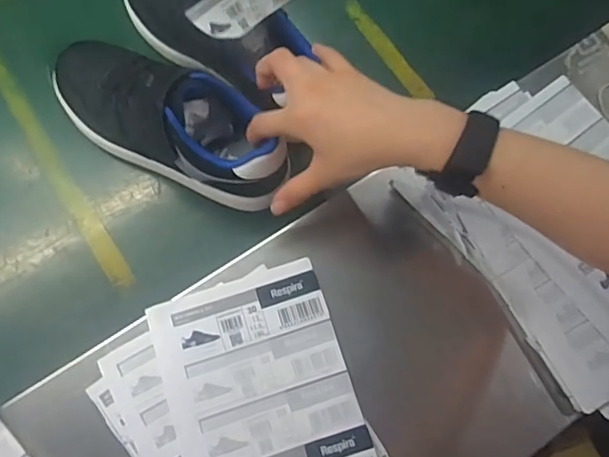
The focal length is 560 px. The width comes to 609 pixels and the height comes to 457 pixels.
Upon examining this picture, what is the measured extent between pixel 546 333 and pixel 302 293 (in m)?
0.207

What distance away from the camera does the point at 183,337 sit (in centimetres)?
45.6

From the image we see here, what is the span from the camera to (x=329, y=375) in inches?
17.94

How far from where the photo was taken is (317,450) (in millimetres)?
442

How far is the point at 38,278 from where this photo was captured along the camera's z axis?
0.492 m

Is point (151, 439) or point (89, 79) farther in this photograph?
point (89, 79)

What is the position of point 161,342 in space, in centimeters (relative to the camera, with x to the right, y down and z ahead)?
(-11.6, 9.3, 45.3)

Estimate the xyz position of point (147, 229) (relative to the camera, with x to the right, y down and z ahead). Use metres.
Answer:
(-0.145, 0.001, 0.508)

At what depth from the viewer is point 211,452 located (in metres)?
0.436

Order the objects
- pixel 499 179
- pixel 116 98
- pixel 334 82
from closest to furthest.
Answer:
pixel 499 179, pixel 334 82, pixel 116 98

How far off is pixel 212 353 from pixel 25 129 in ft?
0.924

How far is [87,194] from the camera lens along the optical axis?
0.512 metres

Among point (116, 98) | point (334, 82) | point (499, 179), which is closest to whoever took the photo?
point (499, 179)

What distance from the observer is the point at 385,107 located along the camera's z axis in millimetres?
403

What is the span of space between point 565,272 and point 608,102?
19.3cm

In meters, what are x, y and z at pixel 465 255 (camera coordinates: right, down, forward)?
(0.141, 0.023, 0.495)

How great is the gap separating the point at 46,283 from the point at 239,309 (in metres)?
0.178

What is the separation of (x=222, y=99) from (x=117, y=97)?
90 mm

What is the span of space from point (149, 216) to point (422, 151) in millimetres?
260

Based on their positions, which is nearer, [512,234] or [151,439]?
[151,439]

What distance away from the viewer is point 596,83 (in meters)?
0.564

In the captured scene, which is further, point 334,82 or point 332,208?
point 332,208

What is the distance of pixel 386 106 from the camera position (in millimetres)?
404
